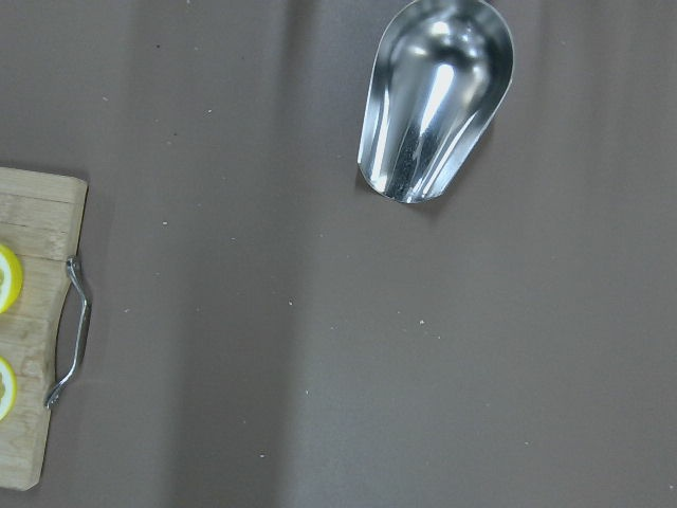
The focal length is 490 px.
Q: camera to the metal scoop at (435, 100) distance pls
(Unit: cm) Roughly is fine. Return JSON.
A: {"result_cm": 36}
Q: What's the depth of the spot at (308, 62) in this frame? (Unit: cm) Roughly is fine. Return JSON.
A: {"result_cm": 39}
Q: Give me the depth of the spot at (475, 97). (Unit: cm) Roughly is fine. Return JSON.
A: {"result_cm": 35}
